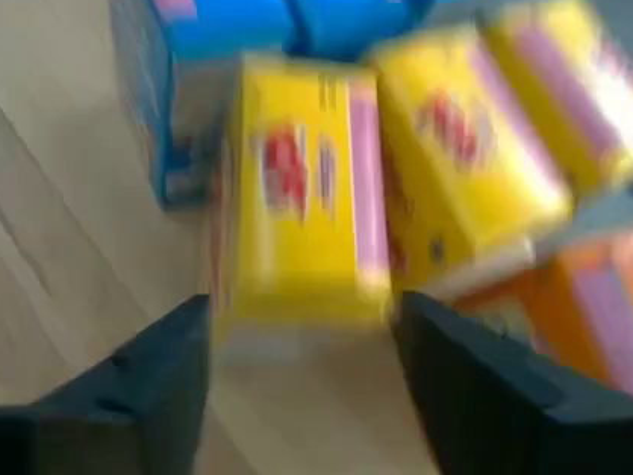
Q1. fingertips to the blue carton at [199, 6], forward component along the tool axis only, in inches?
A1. Roughly 2.4 in ahead of the tips.

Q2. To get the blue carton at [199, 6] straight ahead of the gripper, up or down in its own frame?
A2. Shift up.

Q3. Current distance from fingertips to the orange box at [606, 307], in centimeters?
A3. 9.0 cm.

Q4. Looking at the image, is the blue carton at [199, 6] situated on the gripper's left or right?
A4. Easy: left.

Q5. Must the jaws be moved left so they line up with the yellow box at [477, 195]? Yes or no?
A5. no

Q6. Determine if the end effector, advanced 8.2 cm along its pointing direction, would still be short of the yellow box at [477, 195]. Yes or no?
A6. no

